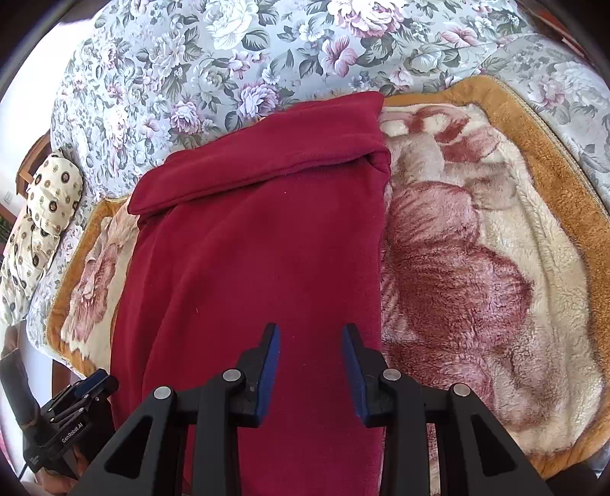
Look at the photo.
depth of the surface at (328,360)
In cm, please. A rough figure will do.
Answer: 14cm.
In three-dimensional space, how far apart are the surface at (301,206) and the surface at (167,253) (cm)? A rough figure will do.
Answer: 17cm.
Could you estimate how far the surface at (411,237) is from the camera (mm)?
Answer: 157mm.
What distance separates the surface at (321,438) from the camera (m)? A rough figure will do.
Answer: 0.11m.
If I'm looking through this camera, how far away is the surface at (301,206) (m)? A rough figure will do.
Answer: 0.20m.
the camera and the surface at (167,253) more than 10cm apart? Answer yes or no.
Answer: Yes.
